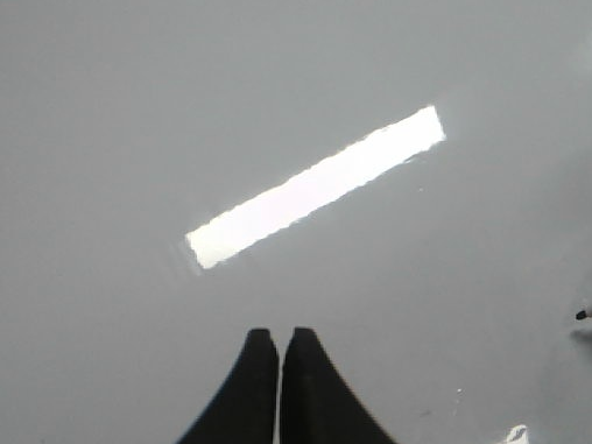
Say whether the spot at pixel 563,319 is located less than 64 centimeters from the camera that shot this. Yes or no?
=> Yes
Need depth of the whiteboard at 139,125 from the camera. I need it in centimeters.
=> ~41.4 centimeters
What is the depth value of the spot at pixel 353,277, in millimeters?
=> ~374 millimeters
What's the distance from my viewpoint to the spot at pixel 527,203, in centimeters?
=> ~40.0 centimeters
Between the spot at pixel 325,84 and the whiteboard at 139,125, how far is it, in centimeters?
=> ~14.3 centimeters
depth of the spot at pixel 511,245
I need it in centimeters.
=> ~38.6 centimeters
